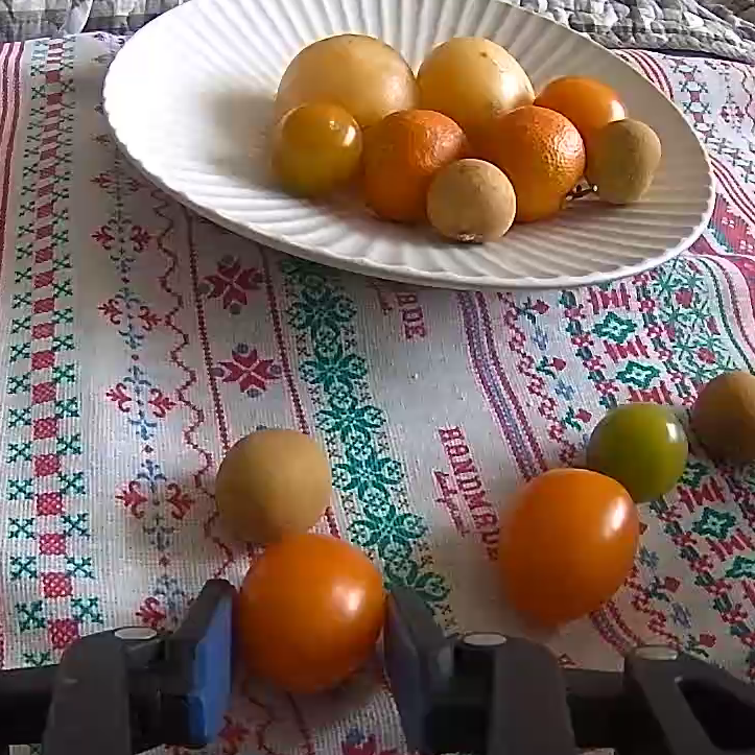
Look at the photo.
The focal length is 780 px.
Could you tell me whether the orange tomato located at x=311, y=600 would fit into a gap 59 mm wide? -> Yes.
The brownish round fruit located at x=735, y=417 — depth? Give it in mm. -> 201
